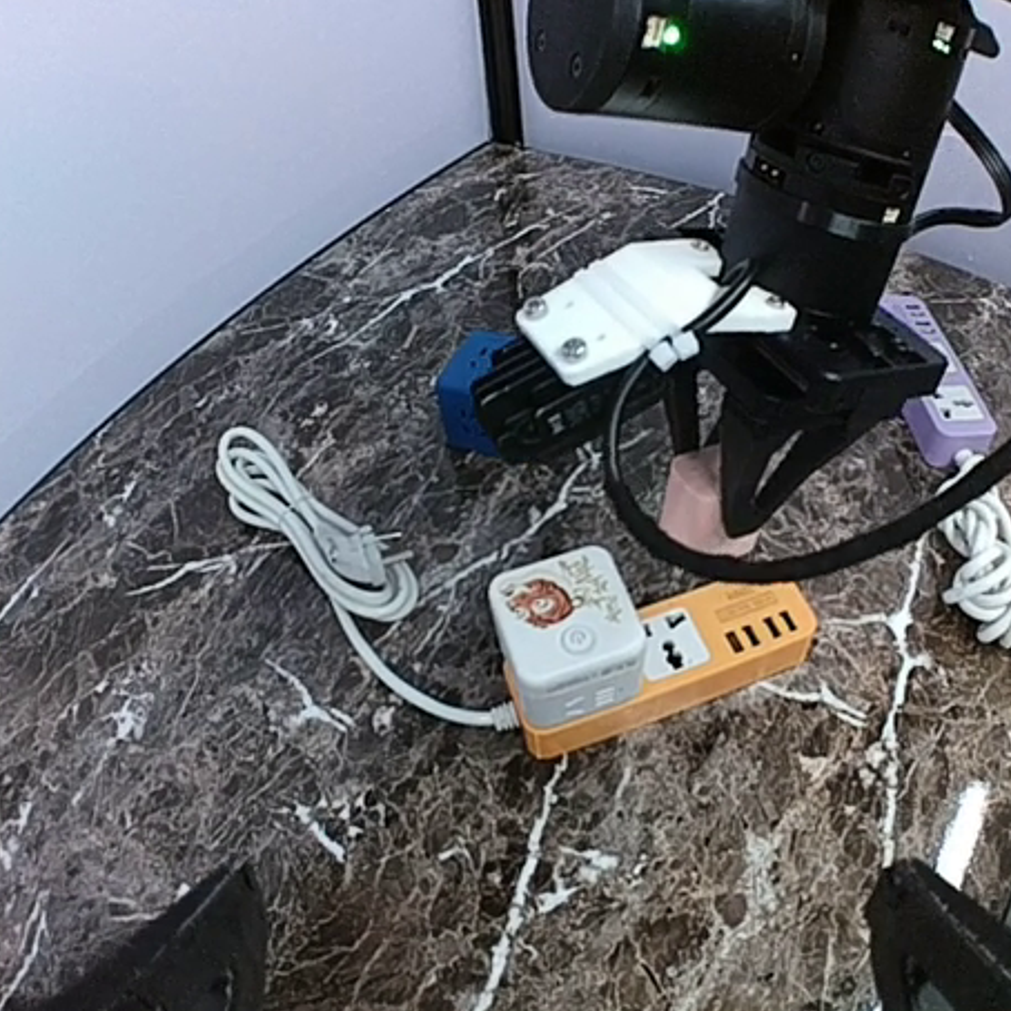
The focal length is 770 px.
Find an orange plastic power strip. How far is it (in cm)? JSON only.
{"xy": [758, 631], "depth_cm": 37.4}
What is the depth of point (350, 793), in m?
0.361
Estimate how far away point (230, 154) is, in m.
0.589
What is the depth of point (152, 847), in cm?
34.0
